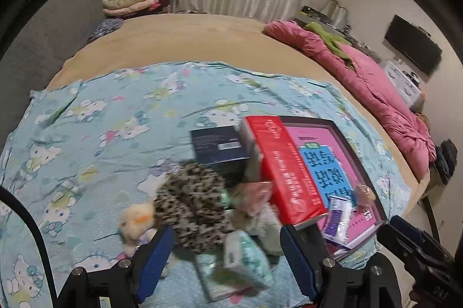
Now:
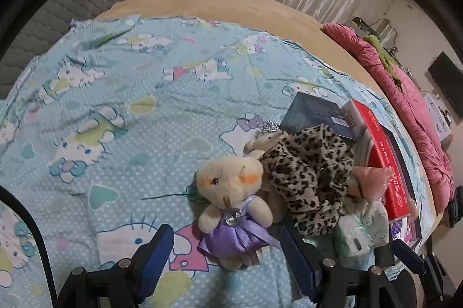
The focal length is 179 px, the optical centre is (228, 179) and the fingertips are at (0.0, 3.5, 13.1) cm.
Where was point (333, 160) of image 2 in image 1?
[199, 192]
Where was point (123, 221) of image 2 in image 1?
[86, 255]
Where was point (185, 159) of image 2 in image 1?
[115, 210]
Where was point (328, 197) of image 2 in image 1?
[203, 221]
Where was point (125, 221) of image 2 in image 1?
[87, 255]
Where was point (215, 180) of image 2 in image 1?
[124, 224]
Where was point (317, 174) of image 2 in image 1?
[189, 206]
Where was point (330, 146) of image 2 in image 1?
[198, 180]
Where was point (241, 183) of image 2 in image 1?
[136, 224]
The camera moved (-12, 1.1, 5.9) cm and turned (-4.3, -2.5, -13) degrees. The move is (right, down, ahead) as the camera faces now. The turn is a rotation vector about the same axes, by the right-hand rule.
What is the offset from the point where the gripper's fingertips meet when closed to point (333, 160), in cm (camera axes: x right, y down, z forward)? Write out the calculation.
In image 1: (199, 192)
Lens distortion: too large to triangulate
Depth by eye ≈ 14.2 cm
Right of the camera ≈ 9.5 cm
Down from the camera ≈ -1.7 cm
Offset = (right, down, depth) − fingertips = (9.5, -1.7, 14.2) − (0.0, 3.5, 13.1) = (9.5, -5.2, 1.1) cm
Between the fingers? no
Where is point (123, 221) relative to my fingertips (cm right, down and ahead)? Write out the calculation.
In image 1: (86, 255)
Lens distortion: too large to triangulate
Depth by eye ≈ 13.4 cm
Right of the camera ≈ -9.1 cm
Down from the camera ≈ 3.6 cm
Offset = (right, down, depth) − fingertips = (-9.1, 3.6, 13.4) − (0.0, 3.5, 13.1) = (-9.1, 0.1, 0.3) cm
Between the fingers? no
